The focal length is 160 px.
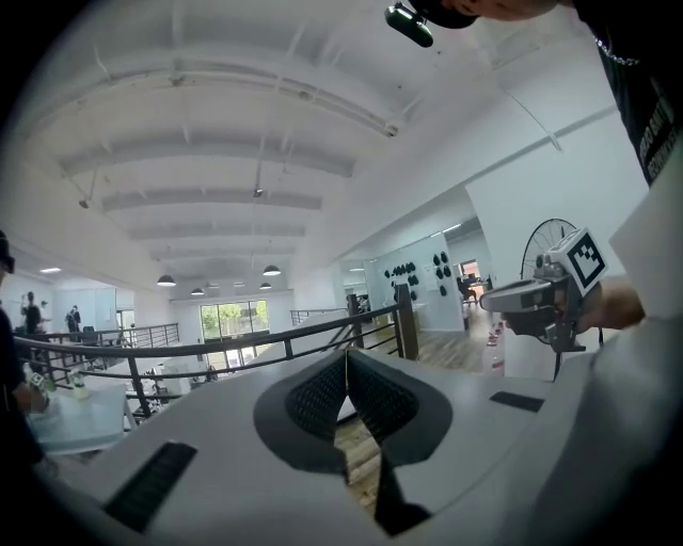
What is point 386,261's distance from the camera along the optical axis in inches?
194.60

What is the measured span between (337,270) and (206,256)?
4573 mm

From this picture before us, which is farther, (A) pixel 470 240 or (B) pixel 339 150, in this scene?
(A) pixel 470 240

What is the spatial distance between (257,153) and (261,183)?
1040 millimetres

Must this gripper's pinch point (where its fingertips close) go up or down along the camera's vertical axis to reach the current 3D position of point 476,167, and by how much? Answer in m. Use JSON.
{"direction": "up", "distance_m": 1.103}

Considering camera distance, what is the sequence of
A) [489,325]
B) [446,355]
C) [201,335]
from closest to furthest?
[446,355]
[489,325]
[201,335]

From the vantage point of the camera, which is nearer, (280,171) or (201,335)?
(280,171)

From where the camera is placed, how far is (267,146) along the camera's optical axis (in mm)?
2072

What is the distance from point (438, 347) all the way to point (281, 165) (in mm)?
4527

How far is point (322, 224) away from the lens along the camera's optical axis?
4.182 metres

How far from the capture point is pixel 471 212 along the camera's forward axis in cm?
248.1

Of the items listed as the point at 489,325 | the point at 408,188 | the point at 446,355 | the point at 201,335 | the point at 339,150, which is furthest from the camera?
the point at 201,335

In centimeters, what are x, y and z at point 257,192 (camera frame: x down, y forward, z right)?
(-115.4, 205.0, -124.4)

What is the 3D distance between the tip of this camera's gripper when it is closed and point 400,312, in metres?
2.239

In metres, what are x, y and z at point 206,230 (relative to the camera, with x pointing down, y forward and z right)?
(-1.180, 3.771, -3.954)

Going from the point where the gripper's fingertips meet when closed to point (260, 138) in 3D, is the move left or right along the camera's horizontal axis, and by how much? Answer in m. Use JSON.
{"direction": "left", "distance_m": 1.271}

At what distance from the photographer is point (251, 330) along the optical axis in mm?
5844

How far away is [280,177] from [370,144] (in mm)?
1887

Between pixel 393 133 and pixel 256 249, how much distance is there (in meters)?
5.560

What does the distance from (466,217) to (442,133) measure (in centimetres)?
194.4

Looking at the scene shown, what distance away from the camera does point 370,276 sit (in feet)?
16.868

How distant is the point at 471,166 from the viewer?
1.224 m

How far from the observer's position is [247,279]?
5.856m

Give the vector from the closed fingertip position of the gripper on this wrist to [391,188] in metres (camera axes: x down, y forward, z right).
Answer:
(-1.309, 2.103, 0.710)

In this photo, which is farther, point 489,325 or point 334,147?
point 489,325

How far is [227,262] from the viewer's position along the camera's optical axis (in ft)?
17.654

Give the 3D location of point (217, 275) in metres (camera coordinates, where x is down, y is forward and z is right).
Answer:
(0.161, 5.312, -4.875)
